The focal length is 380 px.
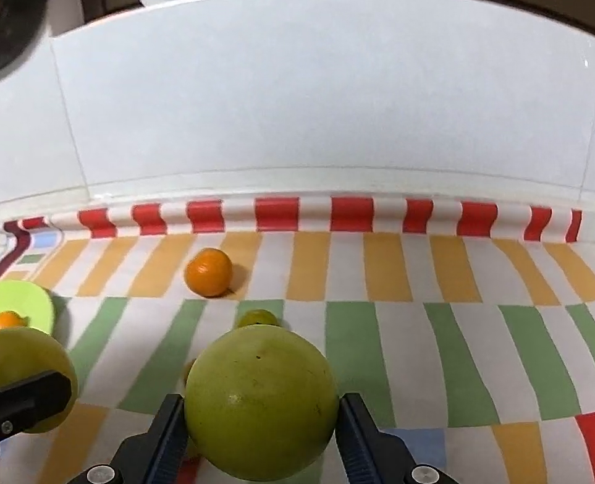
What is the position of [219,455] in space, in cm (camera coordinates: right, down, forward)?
(-2.1, 5.9, 9.3)

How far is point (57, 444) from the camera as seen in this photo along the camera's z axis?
0.18 meters

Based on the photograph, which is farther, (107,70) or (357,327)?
(107,70)

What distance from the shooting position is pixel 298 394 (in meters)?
0.10

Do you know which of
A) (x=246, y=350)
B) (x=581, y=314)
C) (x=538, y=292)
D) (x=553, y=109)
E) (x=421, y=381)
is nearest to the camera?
(x=246, y=350)

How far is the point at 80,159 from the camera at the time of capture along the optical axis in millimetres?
383

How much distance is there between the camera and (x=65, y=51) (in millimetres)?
315

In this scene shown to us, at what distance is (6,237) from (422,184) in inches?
21.01

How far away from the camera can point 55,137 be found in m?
0.37

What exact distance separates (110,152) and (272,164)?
18.0 centimetres

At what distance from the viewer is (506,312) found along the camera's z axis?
277mm

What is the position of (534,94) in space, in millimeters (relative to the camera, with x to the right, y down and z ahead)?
(245, -160, 319)

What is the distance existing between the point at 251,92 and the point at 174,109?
7.9 centimetres

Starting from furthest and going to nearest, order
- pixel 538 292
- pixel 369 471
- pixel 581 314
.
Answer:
pixel 538 292
pixel 581 314
pixel 369 471

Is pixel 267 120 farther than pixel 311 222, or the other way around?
pixel 311 222

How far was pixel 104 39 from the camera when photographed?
31.2 cm

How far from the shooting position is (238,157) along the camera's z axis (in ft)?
1.25

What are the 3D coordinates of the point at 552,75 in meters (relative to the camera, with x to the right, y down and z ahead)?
(0.266, -0.183, 0.304)

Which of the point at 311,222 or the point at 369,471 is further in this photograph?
the point at 311,222

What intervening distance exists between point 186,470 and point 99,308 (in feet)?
0.60

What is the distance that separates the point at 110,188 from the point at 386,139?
1.005ft

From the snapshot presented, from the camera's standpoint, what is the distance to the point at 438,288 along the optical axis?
1.008 feet

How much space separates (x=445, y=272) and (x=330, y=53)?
8.81 inches
